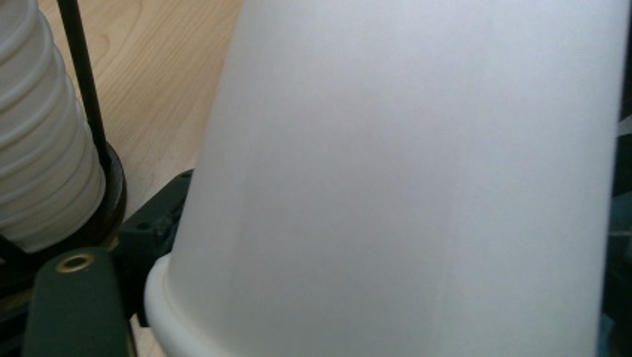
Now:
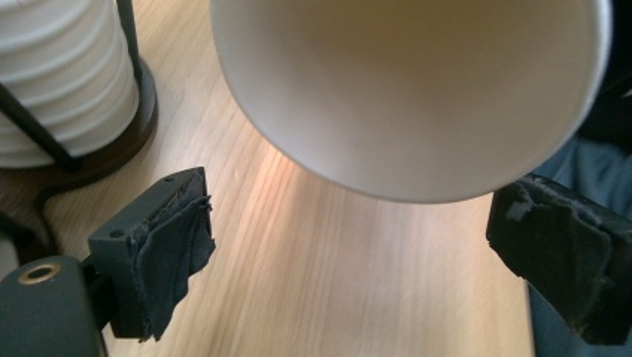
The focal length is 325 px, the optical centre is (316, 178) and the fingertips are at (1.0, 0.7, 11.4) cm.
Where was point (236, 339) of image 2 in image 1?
out of view
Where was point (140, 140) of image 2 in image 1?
[106, 228]
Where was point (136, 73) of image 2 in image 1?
[103, 162]
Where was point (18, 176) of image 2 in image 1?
out of view
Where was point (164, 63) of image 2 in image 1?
[135, 150]
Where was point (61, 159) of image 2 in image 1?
[14, 260]
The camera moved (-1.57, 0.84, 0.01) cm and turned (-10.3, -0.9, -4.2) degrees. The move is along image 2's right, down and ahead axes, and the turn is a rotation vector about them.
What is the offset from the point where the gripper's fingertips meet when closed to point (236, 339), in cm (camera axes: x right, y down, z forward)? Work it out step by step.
Same point in image 1: out of view, so can't triangulate
Depth by eye ≈ 15.6 cm
Right of the camera = (x − centre x) × depth / focal length = (236 − 316) × 15.6 / 325 = -3.8 cm
Down from the camera = (y − centre y) × depth / focal length = (339 − 178) × 15.6 / 325 = 7.7 cm
From the fingertips = (right, down, depth) − fingertips = (-3.8, 7.7, 15.6) − (1.0, 0.7, 11.4) = (-4.8, 7.0, 4.2) cm
Between the fingers? no
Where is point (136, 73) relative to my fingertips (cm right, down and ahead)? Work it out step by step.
Same point in image 1: (103, 162)
Lens distortion: small
Corrected for the turn = (103, 162) rotated by (10.3, 0.9, 4.2) degrees = (108, 87)
Shift in x = 108 − 136 = -28 px
Pixels from centre = 108 − 316 = -208 px
Depth = (focal length × move right − pixels from centre × move ahead) / shift = (325 × (-1.57) − (-208) × 0.01) / (-28) = (-510.25 − (-2.08)) / (-28) = -508.17 / (-28) = 18.1 cm
Right of the camera = (x − centre x) × depth / focal length = (136 − 316) × 18.1 / 325 = -10.0 cm
Down from the camera = (y − centre y) × depth / focal length = (73 − 178) × 18.1 / 325 = -5.8 cm
From the fingertips = (right, down, depth) − fingertips = (-10.0, -5.8, 18.1) − (1.0, 0.7, 11.4) = (-11.0, -6.5, 6.7) cm
Between the fingers? no
